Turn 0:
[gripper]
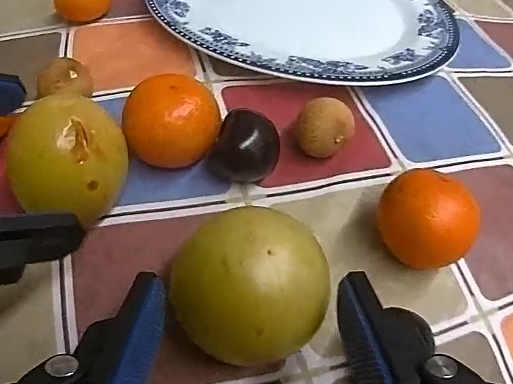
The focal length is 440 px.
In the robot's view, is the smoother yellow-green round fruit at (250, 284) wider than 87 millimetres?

No

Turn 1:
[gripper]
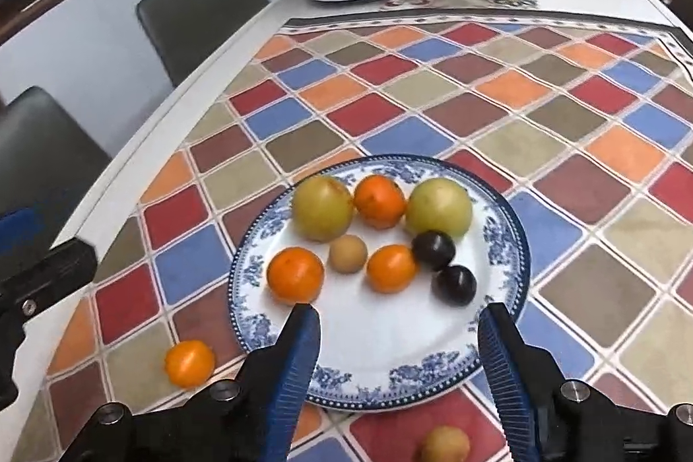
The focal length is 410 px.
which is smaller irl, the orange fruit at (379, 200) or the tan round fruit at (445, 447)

The tan round fruit

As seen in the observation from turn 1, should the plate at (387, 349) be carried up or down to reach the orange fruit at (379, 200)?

Up

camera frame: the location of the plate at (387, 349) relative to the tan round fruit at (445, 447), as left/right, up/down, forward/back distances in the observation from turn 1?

Left by 31 millimetres, then up by 34 millimetres, then forward by 63 millimetres

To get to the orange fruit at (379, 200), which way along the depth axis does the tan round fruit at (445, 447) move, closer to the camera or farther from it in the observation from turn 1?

Farther

